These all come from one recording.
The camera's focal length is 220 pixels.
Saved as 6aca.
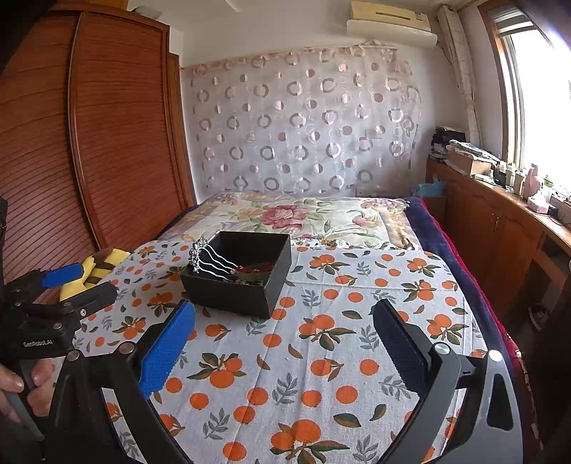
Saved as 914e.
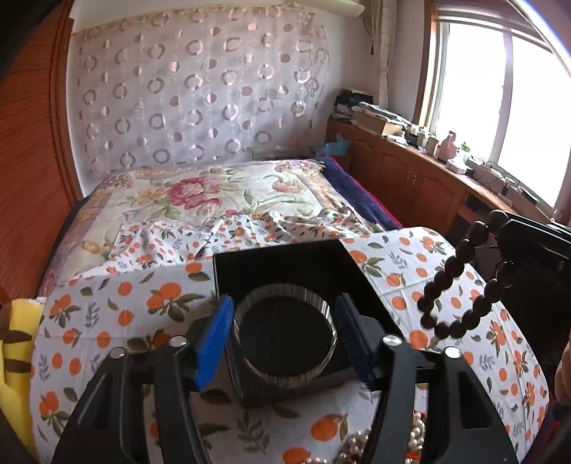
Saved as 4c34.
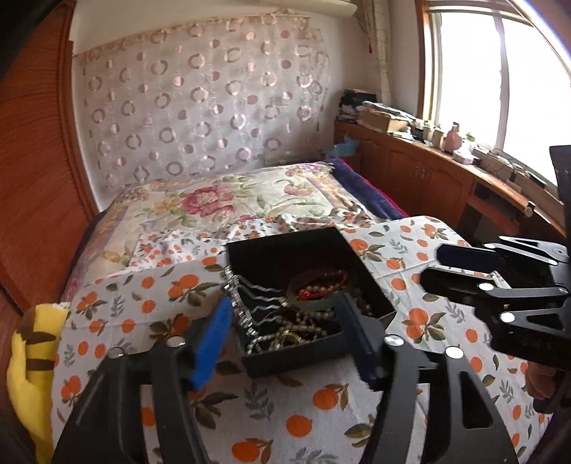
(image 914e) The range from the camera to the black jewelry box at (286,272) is 21.7 cm.
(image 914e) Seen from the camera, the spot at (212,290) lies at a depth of 22.7 cm.
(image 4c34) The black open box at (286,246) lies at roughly 24.1 cm from the camera.
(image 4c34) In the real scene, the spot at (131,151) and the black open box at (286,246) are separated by 200.9 cm, point to point.
